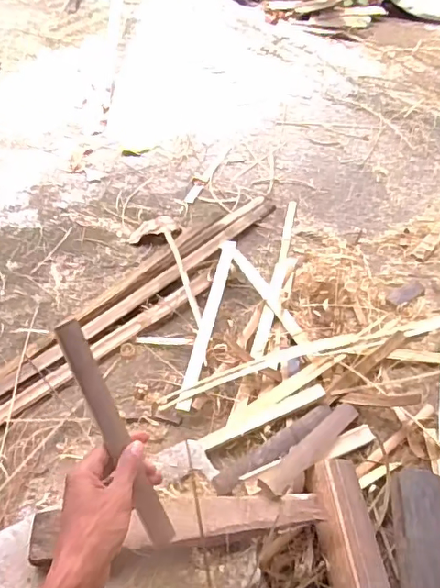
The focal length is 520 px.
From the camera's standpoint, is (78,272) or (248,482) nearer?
(248,482)

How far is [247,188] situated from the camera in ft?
3.683

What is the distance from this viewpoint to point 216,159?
1.199 meters

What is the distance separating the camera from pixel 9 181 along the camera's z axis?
117.6 cm

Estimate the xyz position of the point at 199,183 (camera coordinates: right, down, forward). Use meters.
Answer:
(-0.046, -0.242, 1.148)

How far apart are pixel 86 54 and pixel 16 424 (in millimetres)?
1175

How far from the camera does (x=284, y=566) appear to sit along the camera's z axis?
634 millimetres

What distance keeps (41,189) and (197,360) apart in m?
0.603

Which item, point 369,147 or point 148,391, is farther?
point 369,147

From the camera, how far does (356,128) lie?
1251 millimetres

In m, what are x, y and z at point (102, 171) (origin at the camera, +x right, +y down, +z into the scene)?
(-0.271, -0.280, 1.193)

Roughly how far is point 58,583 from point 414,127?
1.190 meters

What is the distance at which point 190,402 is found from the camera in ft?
2.587

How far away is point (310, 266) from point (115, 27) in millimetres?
1069

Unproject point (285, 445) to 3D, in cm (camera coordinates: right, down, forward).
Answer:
(8.7, 20.1, 69.5)

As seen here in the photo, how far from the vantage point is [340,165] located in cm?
117.1

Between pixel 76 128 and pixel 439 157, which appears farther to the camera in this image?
pixel 76 128

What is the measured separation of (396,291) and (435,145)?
46.0 cm

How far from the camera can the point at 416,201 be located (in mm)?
1084

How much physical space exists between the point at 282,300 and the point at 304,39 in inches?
40.32

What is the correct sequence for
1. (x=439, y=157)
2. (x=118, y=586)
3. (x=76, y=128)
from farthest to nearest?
(x=76, y=128)
(x=439, y=157)
(x=118, y=586)

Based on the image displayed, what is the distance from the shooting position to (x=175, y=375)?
32.54 inches

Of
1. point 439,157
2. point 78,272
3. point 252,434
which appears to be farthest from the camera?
point 439,157
